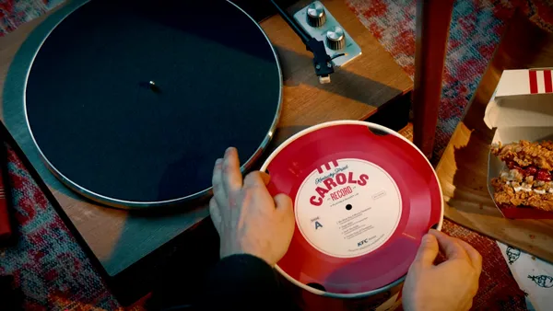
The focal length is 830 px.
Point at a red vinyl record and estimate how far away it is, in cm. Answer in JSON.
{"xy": [354, 205], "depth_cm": 86.2}
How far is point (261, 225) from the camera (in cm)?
80.2
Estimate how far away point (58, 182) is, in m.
0.919
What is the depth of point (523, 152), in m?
0.988
